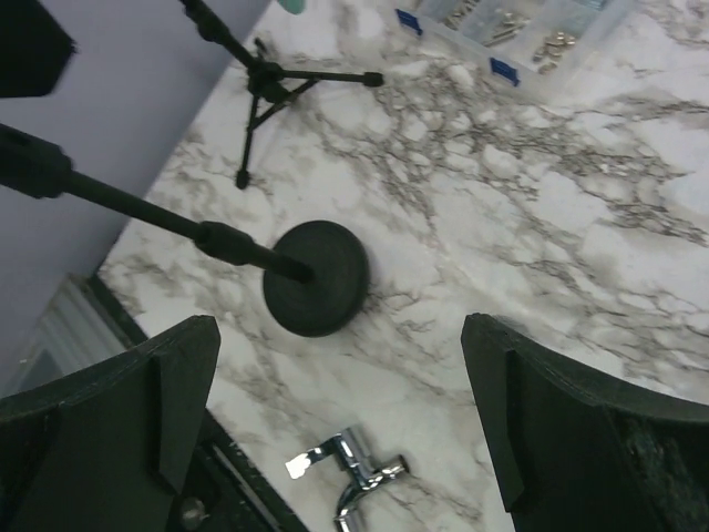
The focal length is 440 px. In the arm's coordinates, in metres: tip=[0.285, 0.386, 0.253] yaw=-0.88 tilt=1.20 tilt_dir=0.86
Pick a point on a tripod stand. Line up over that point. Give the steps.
Tripod stand: at (267, 74)
Spot straight below the gripper: (466, 368)
Error right in the picture ~ -0.164 m
Error up in the picture ~ 0.293 m
Picture right, in the arm's axes = (cos(yaw), sin(yaw)) = (cos(-0.88), sin(-0.88)) = (0.637, -0.771)
Picture up, in the arm's axes = (-sin(yaw), cos(yaw)) = (0.771, 0.637)
Move = error right * picture right + error up * picture up = -0.164 * (0.637, -0.771) + 0.293 * (0.771, 0.637) = (0.121, 0.313) m
Target = tip + move = (0.285, 0.386) + (0.121, 0.313) = (0.406, 0.699) m
Length of the move = sqrt(0.121**2 + 0.313**2) = 0.336 m
Lined up already (within 0.02 m)? 0.336 >= 0.02, so no
